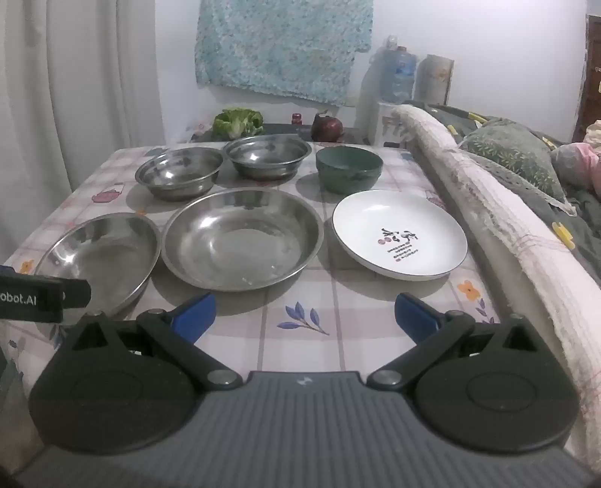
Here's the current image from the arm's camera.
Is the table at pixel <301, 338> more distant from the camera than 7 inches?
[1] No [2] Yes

[2] Yes

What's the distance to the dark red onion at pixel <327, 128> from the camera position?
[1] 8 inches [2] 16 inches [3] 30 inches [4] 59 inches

[3] 30 inches

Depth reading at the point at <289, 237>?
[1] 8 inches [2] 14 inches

[2] 14 inches

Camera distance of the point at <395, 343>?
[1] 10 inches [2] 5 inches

[1] 10 inches

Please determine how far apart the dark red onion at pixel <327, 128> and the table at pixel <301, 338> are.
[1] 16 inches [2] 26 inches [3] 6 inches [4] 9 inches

[2] 26 inches

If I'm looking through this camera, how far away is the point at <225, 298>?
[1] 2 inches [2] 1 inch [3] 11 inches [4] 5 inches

[3] 11 inches

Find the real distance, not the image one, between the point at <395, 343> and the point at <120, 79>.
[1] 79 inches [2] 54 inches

[1] 79 inches

